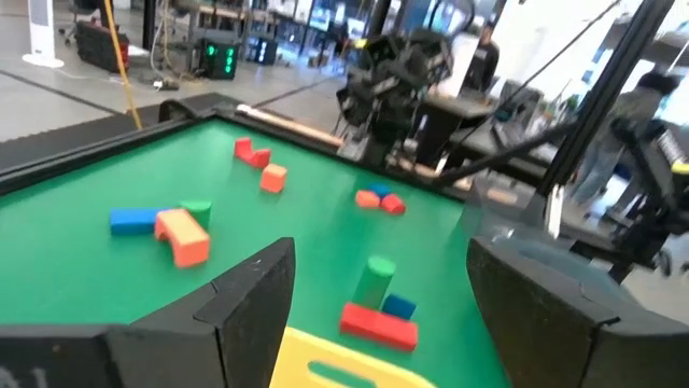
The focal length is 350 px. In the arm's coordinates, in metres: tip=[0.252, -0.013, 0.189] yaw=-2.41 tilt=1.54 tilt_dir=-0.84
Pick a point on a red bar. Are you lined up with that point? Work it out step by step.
Red bar: at (381, 328)
Spot straight below the gripper: below the picture
Gap right in the picture ≈ 0.077 m
Gap up in the picture ≈ 0.174 m
Picture right, in the arm's axes = (cos(yaw), sin(yaw)) = (cos(-2.41), sin(-2.41)) = (-0.744, -0.668)
Picture up, in the arm's axes = (-sin(yaw), cos(yaw)) = (0.668, -0.744)
Move = gap right * picture right + gap up * picture up = 0.077 * (-0.744, -0.668) + 0.174 * (0.668, -0.744) = (0.059, -0.181) m
Target = tip + move = (0.252, -0.013) + (0.059, -0.181) = (0.311, -0.194) m
Length of the move = sqrt(0.059^2 + (-0.181)^2) = 0.190 m
Lined up (within 0.02 m)? 0.190 >= 0.02, so no
